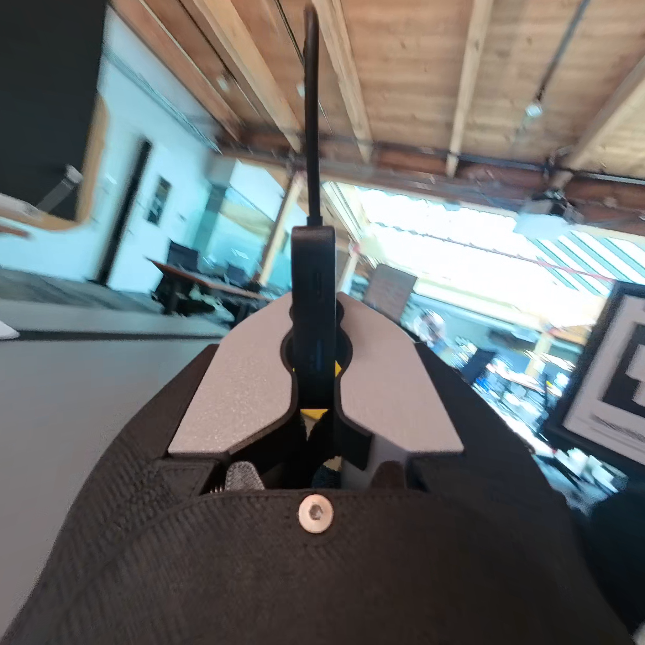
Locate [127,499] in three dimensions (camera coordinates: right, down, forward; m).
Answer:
(-0.037, 0.034, 0.055)

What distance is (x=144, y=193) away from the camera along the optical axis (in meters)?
4.46

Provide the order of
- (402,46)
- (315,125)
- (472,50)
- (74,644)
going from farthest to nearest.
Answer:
(402,46) > (472,50) > (315,125) > (74,644)

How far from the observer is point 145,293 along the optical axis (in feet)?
16.11

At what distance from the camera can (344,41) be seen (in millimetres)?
2731

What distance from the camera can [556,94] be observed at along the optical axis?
2630mm

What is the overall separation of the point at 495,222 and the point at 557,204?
1659mm

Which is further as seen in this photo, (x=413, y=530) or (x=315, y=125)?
(x=315, y=125)

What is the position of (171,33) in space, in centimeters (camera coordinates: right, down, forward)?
(-191.8, -366.3, 351.8)

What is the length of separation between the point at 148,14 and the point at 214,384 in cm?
527.6

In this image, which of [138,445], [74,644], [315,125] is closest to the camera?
[74,644]

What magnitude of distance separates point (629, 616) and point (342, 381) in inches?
14.70

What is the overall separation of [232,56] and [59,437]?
14.181ft

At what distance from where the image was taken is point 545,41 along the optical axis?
2.25 m

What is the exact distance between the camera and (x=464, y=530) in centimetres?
4.8

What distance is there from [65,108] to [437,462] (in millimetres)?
594

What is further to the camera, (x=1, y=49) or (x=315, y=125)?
(x=1, y=49)

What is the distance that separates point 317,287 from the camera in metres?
0.08

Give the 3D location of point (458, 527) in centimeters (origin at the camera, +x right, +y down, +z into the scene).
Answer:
(2.3, 3.4, 4.9)

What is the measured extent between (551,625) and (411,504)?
0.068 feet

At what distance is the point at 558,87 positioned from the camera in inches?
101.10

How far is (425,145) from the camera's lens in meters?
3.93

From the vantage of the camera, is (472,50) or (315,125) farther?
(472,50)
